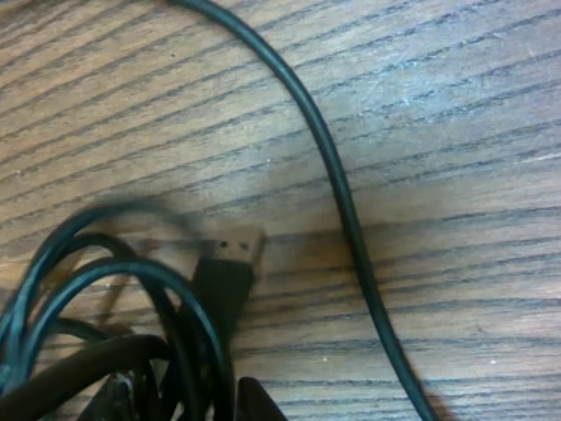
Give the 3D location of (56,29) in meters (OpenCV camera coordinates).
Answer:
(-0.070, -0.057, 0.145)

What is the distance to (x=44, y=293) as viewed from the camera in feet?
0.48

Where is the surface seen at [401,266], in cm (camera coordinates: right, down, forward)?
(3.1, 1.5, 13.4)

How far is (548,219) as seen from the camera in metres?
0.13

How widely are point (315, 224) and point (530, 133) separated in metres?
0.06

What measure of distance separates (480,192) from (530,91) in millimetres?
26

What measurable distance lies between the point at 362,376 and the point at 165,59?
0.10 metres

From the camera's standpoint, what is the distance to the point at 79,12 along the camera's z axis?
0.470 feet

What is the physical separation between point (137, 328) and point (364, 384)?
0.07 meters

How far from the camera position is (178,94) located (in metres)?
0.14

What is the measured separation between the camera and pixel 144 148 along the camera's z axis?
14.2 centimetres

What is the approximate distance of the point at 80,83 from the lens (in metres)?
0.14

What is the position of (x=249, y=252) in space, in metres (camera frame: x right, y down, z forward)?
(-0.009, 0.012, 0.139)

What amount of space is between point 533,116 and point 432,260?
0.136 ft

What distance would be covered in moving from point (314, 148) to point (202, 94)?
3.5cm

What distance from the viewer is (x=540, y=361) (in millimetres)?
131

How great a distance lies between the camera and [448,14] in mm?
130

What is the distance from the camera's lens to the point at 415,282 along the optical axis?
0.13m
